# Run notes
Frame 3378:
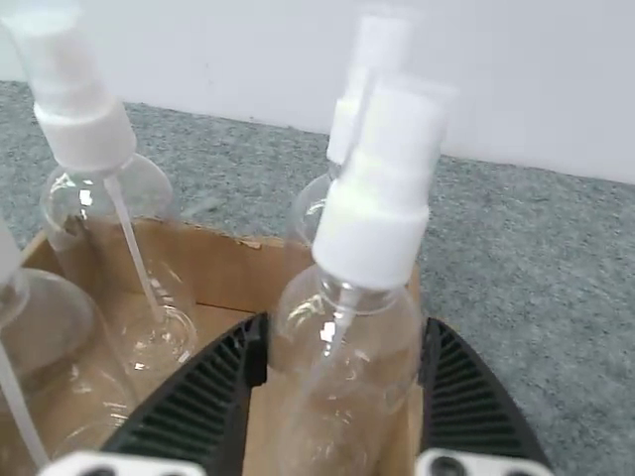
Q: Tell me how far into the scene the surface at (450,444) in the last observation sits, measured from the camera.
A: 8.2 centimetres.
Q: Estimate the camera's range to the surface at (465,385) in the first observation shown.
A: 9.5 centimetres.
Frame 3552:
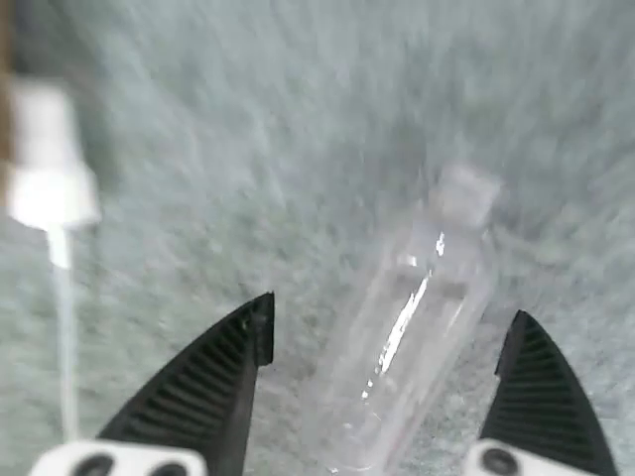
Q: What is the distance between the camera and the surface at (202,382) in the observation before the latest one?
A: 9.5 centimetres.
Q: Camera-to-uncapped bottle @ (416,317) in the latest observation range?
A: 17.4 centimetres.
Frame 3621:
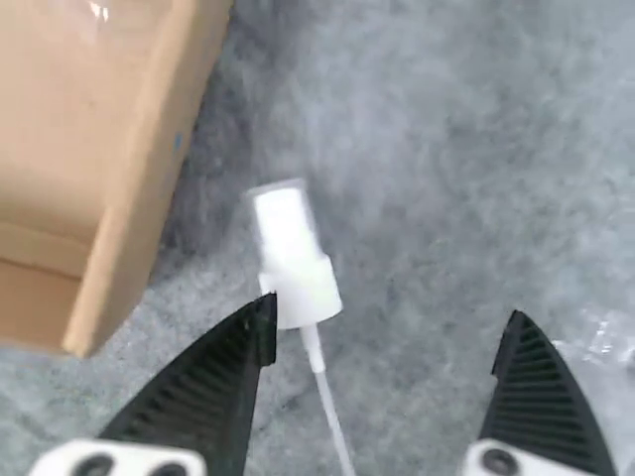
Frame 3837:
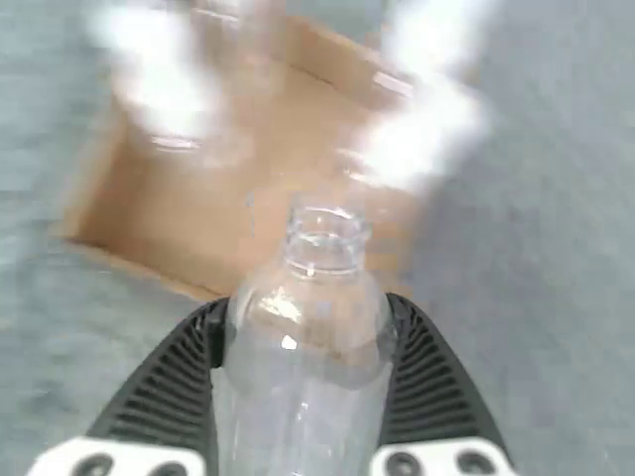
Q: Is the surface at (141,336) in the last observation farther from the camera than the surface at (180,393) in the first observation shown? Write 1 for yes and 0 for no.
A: 1
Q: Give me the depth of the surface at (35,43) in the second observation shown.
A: 13.7 centimetres.
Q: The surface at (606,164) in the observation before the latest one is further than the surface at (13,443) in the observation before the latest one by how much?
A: 2.2 centimetres.
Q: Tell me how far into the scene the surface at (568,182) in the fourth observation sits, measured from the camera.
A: 30.4 centimetres.
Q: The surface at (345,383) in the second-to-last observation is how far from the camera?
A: 15.4 centimetres.
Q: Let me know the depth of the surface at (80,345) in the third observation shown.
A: 8.7 centimetres.
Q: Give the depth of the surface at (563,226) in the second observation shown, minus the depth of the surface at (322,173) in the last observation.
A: -14.2 centimetres.
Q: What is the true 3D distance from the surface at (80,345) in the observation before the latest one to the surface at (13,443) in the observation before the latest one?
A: 8.5 centimetres.
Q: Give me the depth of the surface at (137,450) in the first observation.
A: 7.9 centimetres.
